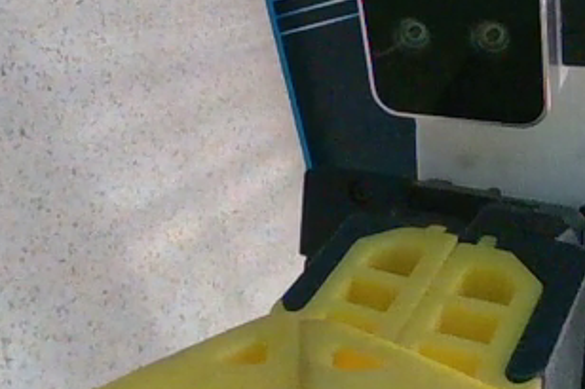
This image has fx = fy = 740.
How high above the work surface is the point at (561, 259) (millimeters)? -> 243mm.
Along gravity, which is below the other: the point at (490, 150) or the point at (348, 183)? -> The point at (348, 183).
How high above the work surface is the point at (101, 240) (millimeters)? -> 0mm.
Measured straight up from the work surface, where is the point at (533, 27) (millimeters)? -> 248mm.
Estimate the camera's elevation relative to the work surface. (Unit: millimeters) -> 250mm.
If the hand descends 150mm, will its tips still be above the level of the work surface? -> Yes.
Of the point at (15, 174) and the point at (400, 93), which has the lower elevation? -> The point at (15, 174).
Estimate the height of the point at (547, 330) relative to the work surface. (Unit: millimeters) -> 239mm.
